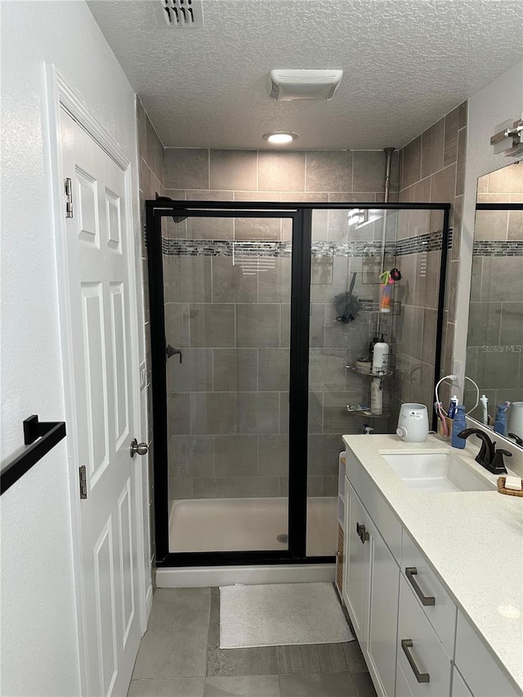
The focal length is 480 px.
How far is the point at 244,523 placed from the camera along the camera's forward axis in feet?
9.14

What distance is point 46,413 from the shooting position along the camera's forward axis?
1135mm

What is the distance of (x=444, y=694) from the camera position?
3.91 feet

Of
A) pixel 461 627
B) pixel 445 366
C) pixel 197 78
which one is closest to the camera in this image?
pixel 461 627

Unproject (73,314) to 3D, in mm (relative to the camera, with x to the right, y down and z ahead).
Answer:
(-508, -93, 1310)

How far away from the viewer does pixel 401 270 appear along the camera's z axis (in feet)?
8.29

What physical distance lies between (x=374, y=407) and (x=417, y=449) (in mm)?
571

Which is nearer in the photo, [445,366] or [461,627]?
[461,627]

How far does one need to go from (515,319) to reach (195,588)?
2061 mm

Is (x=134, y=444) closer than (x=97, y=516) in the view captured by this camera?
No

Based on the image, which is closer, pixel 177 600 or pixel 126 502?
pixel 126 502

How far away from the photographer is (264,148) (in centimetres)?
300

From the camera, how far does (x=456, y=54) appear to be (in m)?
1.73

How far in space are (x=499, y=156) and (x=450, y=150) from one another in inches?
17.8

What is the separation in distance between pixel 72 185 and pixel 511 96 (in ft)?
5.42

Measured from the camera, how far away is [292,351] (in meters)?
2.56

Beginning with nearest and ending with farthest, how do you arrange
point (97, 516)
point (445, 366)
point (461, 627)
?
point (461, 627), point (97, 516), point (445, 366)

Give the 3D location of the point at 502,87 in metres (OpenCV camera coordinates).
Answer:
(0.95, -1.03, 1.90)

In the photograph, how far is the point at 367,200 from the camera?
3156mm

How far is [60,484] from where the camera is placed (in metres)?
1.23

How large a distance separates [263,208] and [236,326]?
0.64 metres

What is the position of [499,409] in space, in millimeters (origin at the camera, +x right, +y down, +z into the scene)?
(955, 246, 1938)

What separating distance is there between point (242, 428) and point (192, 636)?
1.03m
